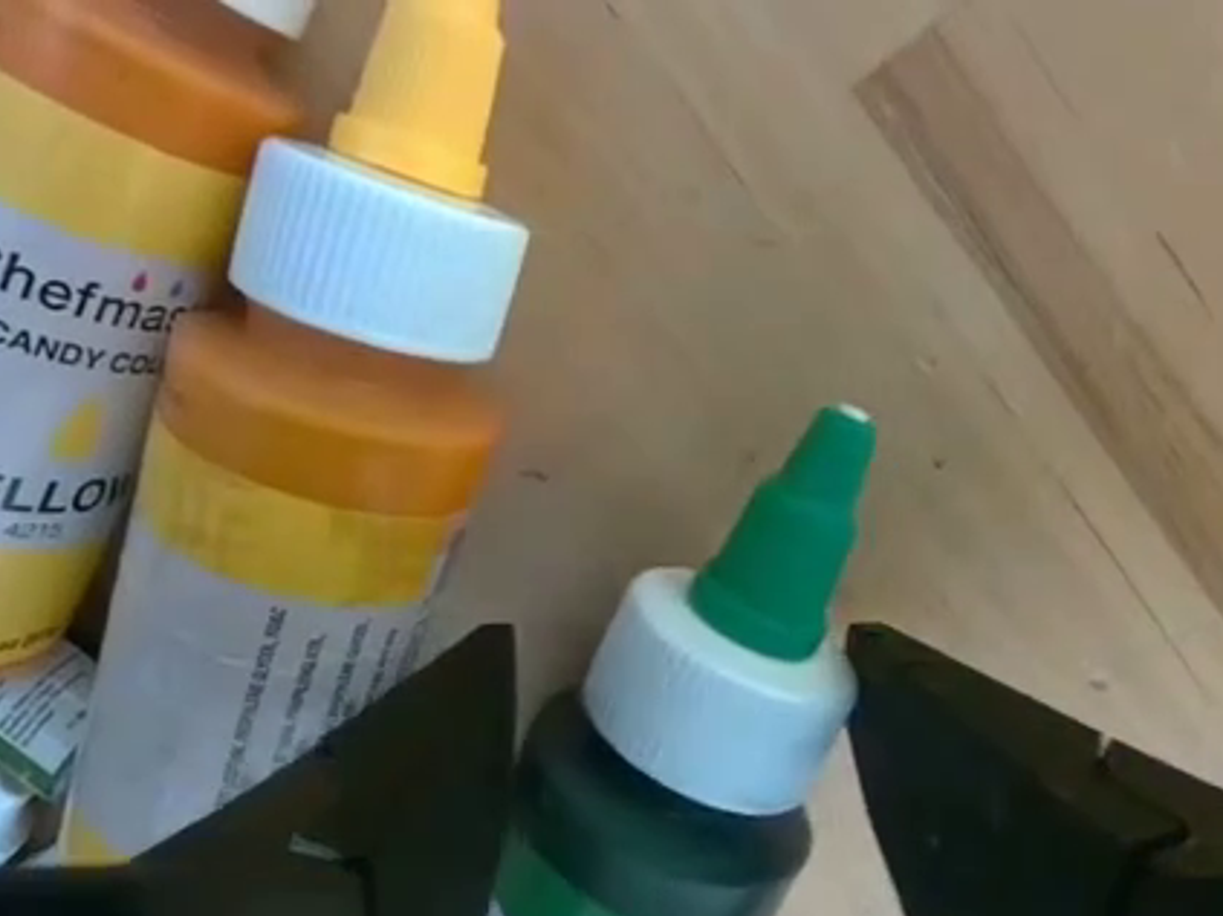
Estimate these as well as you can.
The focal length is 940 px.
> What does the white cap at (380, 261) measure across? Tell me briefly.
Best guess: 15 millimetres.
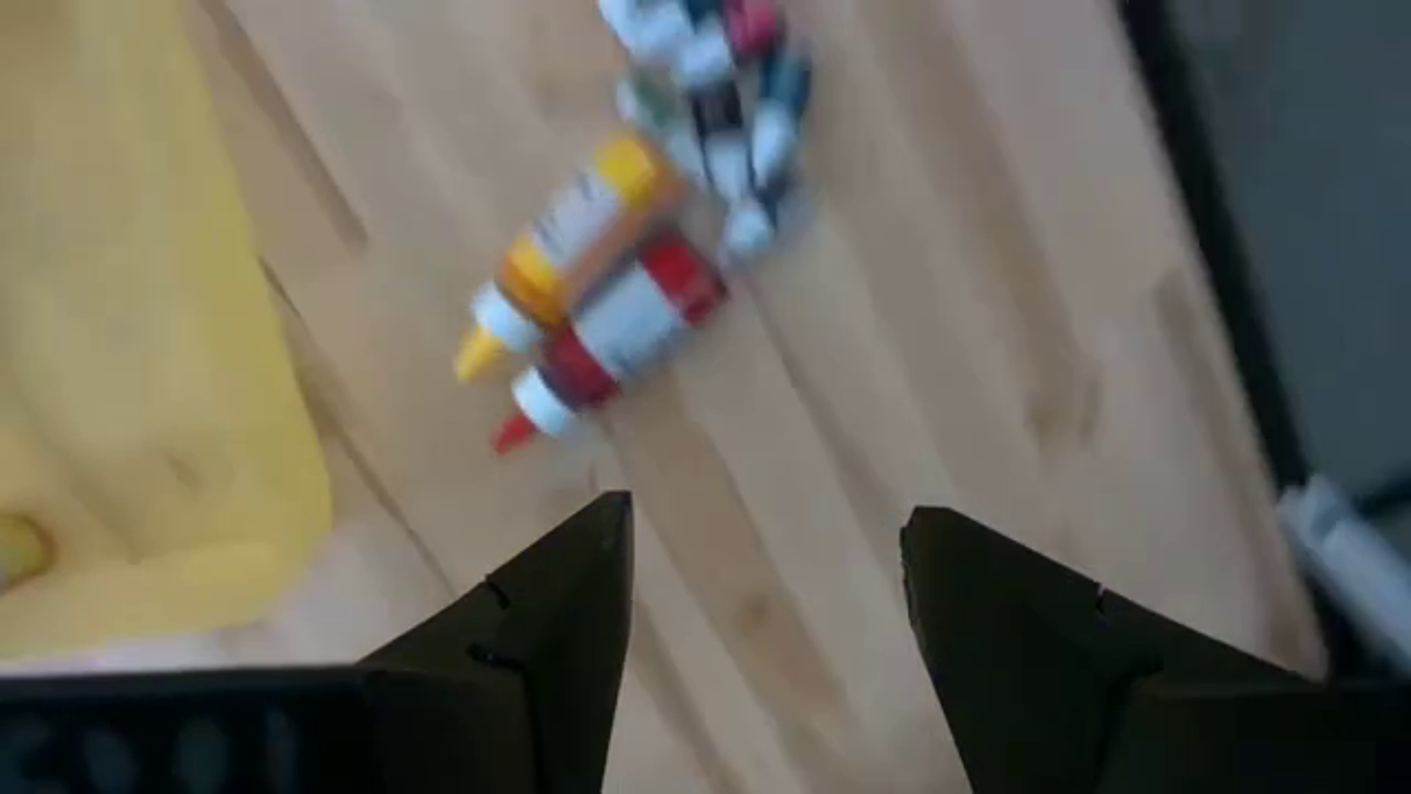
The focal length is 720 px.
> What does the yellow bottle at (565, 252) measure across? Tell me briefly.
Best guess: 32 millimetres.
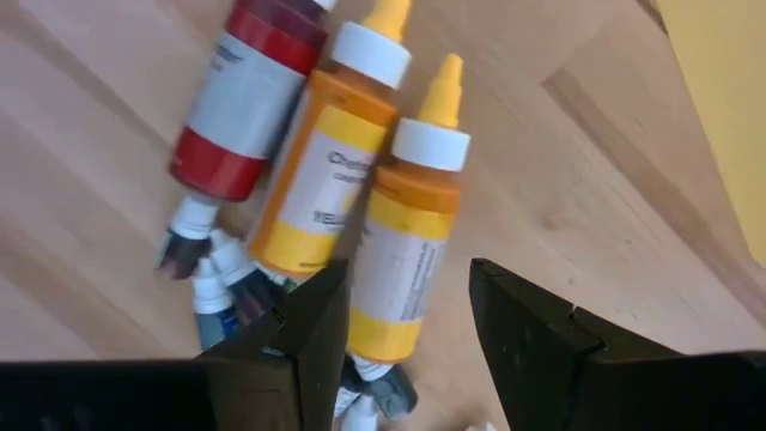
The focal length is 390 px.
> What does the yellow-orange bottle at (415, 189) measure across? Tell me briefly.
Best guess: 31 millimetres.
